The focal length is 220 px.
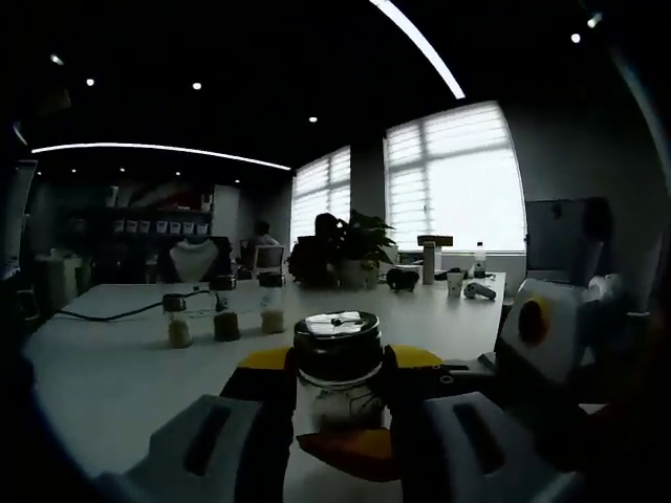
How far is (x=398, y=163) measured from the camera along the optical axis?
2.707m

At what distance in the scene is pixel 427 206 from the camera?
2.427 meters

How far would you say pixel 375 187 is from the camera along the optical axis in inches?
114.16

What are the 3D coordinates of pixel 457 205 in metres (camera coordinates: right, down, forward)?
(1.264, -0.489, 2.158)

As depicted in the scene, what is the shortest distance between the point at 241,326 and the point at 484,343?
1.636 ft

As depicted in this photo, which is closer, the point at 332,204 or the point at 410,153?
the point at 410,153

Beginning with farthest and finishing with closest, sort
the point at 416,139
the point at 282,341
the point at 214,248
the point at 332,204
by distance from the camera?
the point at 332,204 → the point at 416,139 → the point at 214,248 → the point at 282,341

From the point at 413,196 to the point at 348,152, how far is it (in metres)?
1.458

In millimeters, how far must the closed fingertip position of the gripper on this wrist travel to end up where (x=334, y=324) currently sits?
22

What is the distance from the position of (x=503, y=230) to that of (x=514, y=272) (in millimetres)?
448

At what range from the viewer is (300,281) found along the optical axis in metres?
1.161

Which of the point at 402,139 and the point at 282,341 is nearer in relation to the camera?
the point at 282,341

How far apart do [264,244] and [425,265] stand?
208.3 cm

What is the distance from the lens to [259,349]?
0.328 meters

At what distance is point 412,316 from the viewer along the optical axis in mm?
534

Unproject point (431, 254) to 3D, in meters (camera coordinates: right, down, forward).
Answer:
(0.460, 0.019, 1.080)

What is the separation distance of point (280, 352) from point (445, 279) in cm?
123.9

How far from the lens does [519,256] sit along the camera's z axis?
158.7 centimetres

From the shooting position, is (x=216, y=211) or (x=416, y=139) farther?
(x=216, y=211)

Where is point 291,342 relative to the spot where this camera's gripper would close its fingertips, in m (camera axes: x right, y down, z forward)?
(-0.091, 0.118, 0.249)

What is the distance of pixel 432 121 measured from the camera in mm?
2297

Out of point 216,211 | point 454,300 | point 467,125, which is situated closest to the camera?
point 454,300

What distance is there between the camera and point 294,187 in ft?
14.617

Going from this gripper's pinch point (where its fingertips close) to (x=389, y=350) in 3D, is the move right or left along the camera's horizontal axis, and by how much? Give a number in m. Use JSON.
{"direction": "right", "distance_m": 0.027}

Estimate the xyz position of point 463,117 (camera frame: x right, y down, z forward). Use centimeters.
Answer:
(144.5, -158.0, 198.5)

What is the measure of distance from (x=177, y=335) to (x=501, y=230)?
2435 mm

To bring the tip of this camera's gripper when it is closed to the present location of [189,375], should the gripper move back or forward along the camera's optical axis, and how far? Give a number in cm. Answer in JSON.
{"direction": "forward", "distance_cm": 8.0}
